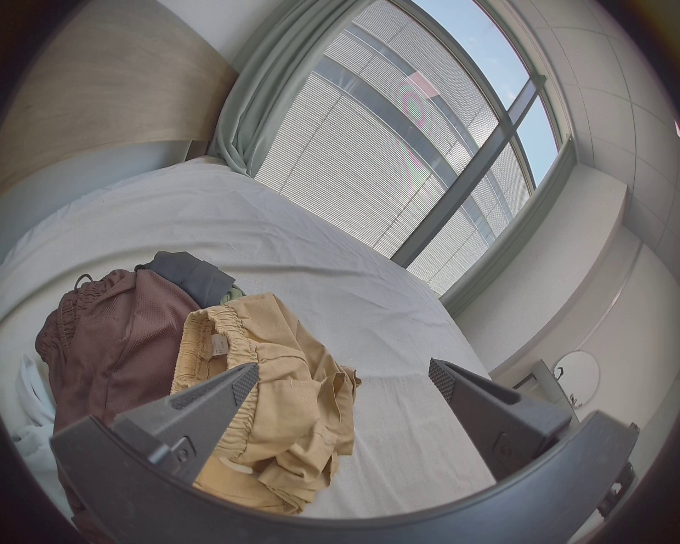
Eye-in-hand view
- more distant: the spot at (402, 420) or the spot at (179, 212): The spot at (179, 212)
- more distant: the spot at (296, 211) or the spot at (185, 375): The spot at (296, 211)
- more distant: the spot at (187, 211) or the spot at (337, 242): The spot at (337, 242)
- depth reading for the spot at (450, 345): 32 inches
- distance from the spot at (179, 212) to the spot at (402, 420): 29 inches
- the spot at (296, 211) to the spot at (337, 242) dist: 11 inches
